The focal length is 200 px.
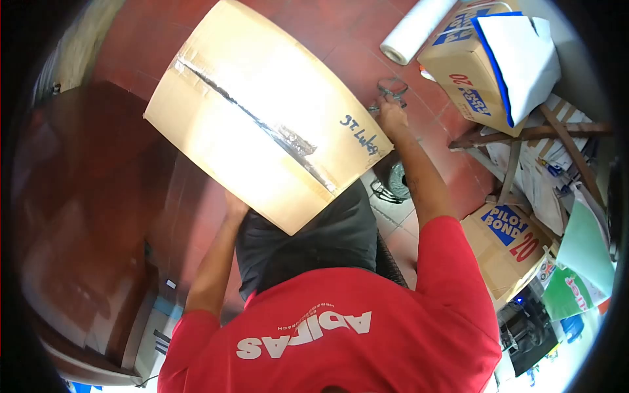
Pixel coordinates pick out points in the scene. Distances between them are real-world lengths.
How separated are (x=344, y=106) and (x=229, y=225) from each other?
35.0cm

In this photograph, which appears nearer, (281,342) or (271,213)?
(281,342)

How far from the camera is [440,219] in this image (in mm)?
261

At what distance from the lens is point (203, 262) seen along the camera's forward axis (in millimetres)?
372

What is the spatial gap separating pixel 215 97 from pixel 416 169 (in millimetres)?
392

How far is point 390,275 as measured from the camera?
58.4 centimetres

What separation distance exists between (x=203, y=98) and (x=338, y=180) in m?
0.304

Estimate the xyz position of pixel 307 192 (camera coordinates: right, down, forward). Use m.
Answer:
(-0.020, -0.028, 0.393)

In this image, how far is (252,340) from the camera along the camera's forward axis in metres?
0.208

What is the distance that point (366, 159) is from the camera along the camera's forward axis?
359 mm

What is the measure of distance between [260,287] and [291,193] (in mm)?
219

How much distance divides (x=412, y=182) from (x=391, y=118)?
19.4 centimetres

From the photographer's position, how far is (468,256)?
200 millimetres

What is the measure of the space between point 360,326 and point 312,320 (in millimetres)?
59

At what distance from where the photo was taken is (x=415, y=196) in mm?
344

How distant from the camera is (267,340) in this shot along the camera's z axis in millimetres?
211

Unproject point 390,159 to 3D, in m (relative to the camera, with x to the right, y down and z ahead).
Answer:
(0.207, -0.135, 0.535)

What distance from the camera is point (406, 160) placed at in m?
0.384

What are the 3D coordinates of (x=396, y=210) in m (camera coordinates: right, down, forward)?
(0.316, 0.015, 0.759)
